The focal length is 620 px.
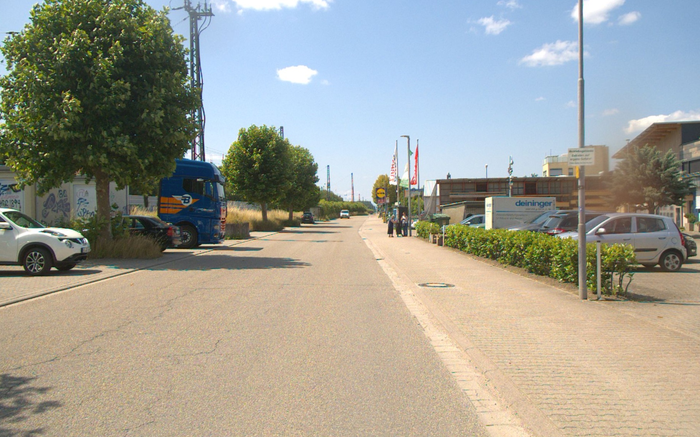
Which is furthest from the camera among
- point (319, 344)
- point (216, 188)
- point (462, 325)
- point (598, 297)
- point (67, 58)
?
point (216, 188)

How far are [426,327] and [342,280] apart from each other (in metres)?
6.14

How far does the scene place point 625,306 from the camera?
10078 millimetres

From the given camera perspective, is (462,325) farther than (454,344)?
Yes

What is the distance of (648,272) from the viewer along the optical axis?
15590 millimetres

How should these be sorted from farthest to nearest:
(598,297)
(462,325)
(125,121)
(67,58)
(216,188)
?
1. (216,188)
2. (125,121)
3. (67,58)
4. (598,297)
5. (462,325)

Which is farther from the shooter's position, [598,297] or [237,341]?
[598,297]

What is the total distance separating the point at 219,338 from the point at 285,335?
2.76 ft

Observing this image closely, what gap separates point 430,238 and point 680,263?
18200 mm

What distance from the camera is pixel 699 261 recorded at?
61.3 ft

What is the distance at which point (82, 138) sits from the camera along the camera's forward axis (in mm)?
19227

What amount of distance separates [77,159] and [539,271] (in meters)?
13.9

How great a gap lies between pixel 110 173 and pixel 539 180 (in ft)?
199

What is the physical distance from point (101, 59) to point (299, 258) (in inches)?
346

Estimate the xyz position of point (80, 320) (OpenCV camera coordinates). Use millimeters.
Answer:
(-3900, 1410, 8996)

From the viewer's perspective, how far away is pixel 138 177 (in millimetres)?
22579

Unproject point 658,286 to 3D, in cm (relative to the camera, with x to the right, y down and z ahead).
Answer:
(642, 134, 1281)

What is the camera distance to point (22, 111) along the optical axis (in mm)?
21601

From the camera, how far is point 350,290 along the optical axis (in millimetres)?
12582

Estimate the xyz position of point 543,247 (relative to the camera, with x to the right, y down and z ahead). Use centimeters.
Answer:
(463, 65, 1476)

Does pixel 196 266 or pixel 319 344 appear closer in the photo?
pixel 319 344

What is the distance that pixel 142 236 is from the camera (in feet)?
69.4

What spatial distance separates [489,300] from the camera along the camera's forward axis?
35.4 ft
